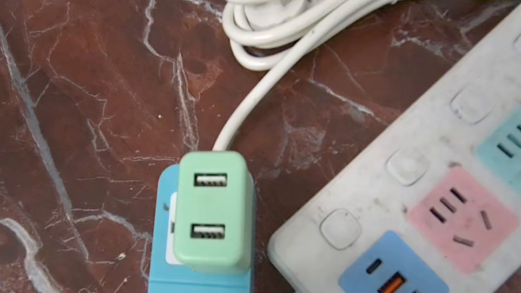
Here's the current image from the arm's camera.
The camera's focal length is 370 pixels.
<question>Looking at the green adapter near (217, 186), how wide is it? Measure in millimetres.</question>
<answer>Looks like 28mm.</answer>
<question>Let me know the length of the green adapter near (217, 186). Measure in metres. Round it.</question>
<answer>Looks like 0.04m.</answer>
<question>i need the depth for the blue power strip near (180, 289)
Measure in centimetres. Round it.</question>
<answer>Approximately 17cm.</answer>
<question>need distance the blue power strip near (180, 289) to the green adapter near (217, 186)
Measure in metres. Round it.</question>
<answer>Best guess: 0.06m.</answer>
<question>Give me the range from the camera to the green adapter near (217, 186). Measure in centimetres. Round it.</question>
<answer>That's 14cm.</answer>
